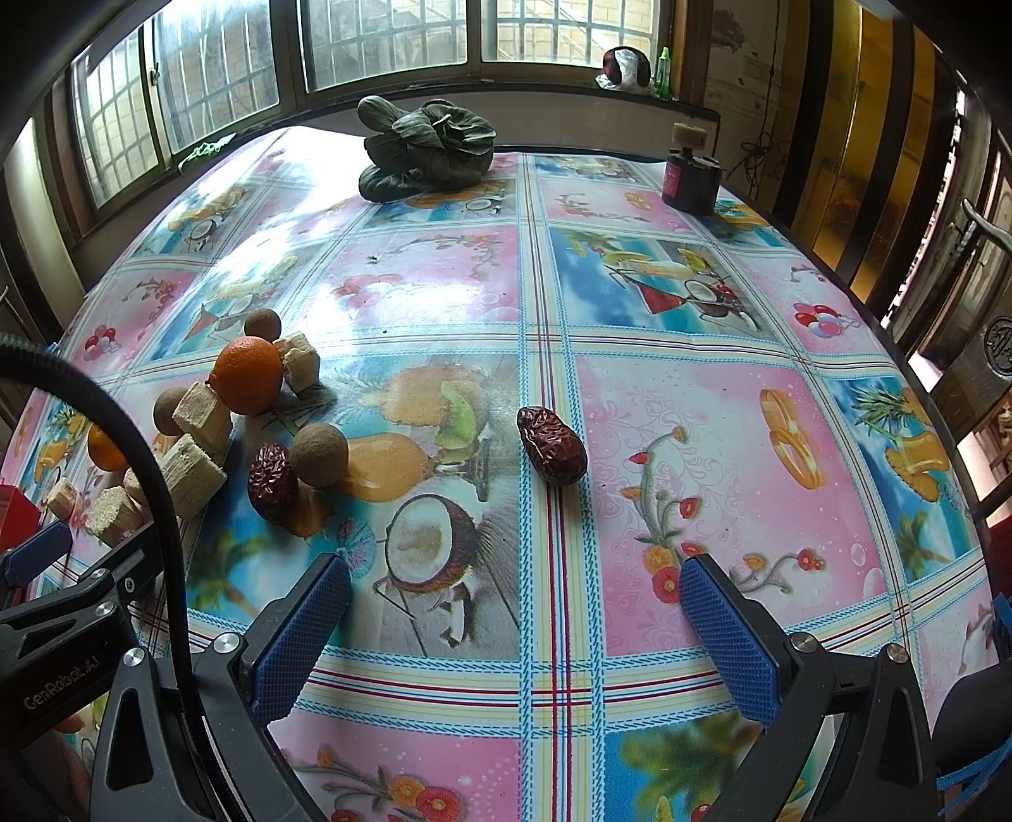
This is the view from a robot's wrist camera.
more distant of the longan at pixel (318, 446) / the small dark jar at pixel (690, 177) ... the small dark jar
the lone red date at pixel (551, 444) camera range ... 12.2 cm
